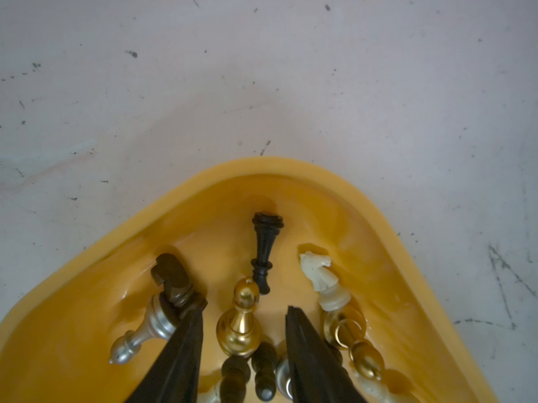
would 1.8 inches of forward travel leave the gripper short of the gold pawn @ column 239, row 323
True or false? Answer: false
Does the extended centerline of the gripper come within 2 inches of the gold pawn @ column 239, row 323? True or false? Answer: true
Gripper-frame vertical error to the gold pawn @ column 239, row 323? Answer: down by 1.1 inches
